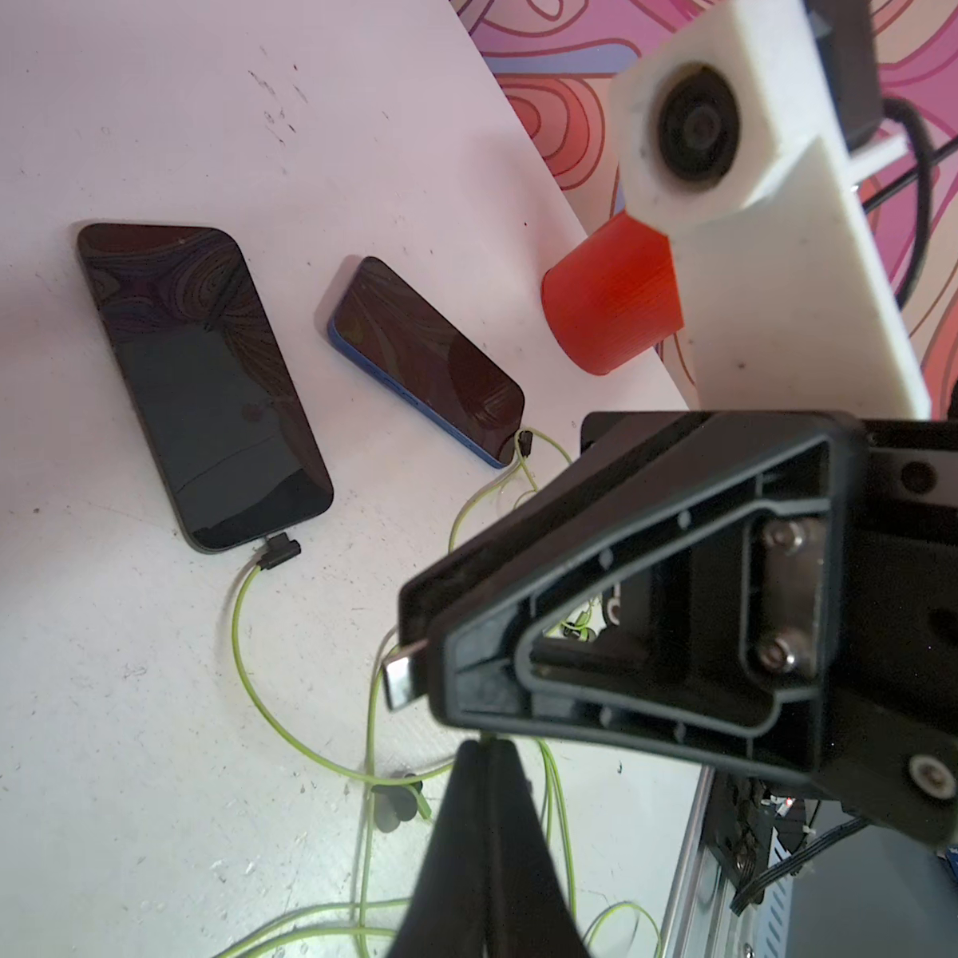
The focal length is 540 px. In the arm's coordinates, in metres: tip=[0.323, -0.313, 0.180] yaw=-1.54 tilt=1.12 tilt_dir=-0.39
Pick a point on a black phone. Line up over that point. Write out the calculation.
Black phone: pixel (177, 301)
Spot straight below the gripper: (206, 778)
Error right in the image ≈ -0.057 m
Error up in the image ≈ 0.185 m
Image right, in the arm's axes = (cos(yaw), sin(yaw)) = (cos(-1.54), sin(-1.54)) = (0.031, -1.000)
Image up, in the arm's axes = (-sin(yaw), cos(yaw)) = (1.000, 0.031)
Move = error right · image right + error up · image up = -0.057 · (0.031, -1.000) + 0.185 · (1.000, 0.031) = (0.183, 0.063) m
Target = tip + move = (0.323, -0.313) + (0.183, 0.063) = (0.506, -0.250) m
Distance to move = √(0.183² + 0.063²) = 0.194 m
Already lined up (within 0.02 m)? 0.194 ≥ 0.02, so no
